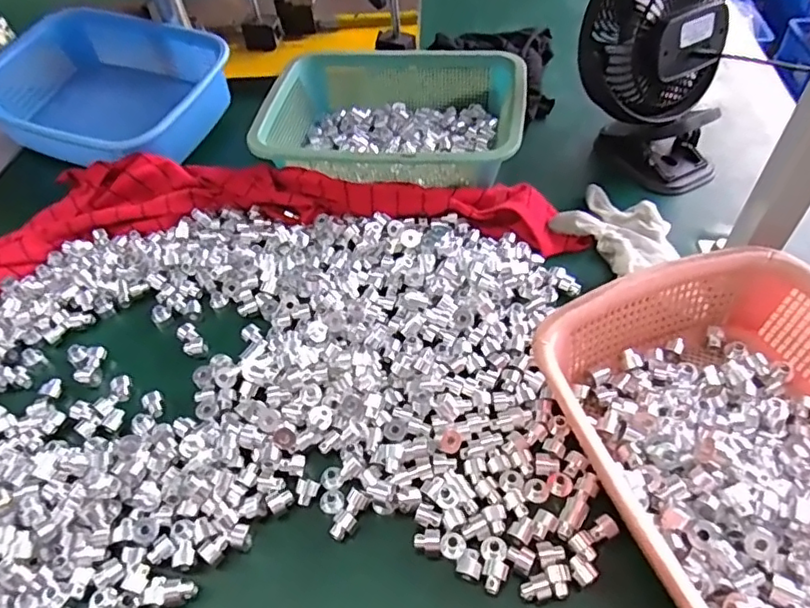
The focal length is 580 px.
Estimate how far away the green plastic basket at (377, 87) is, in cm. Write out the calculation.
Opposite edges: (256, 115), (524, 122)
Real size ≈ 29.5 cm
Size in pixels = √((524 − 256)² + (122 − 115)²) = 268 px
Distance = focal length × real size / size in pixels = 580 × 29.5 / 268 = 63.8 cm
